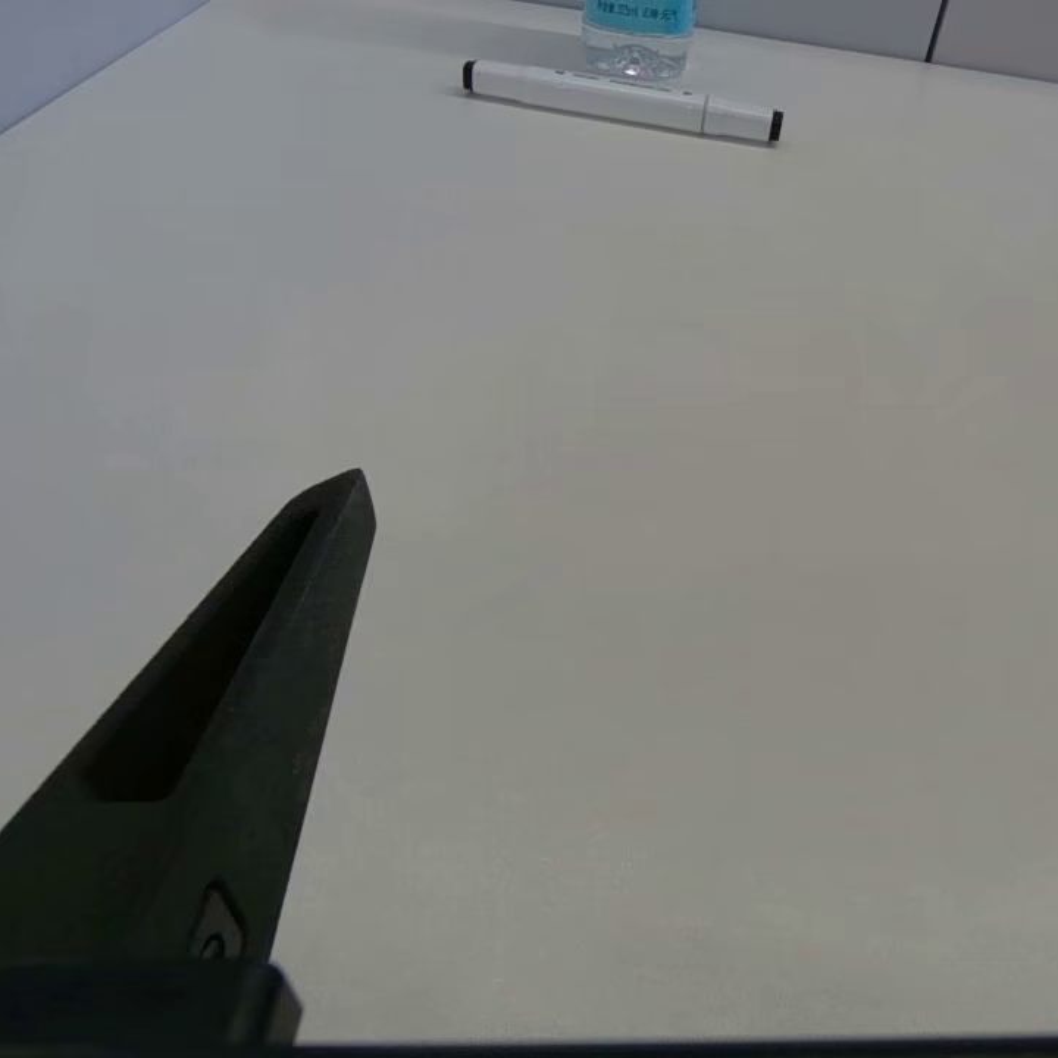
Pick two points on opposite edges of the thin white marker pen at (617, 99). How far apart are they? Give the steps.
Real size: about 15.3 cm
Opposite edges: (463, 73), (781, 127)
Size in the image = sqrt((781 - 463)^2 + (127 - 73)^2) = 323 px
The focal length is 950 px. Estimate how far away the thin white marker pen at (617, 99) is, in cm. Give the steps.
Depth = focal length * real size / size in the image = 950 * 15.3 / 323 = 45.0 cm
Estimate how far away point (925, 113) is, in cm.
50.8
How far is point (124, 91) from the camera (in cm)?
41.7
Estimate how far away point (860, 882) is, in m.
0.188
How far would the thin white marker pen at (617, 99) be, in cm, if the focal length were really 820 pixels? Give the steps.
Depth = focal length * real size / size in the image = 820 * 15.3 / 323 = 38.8 cm
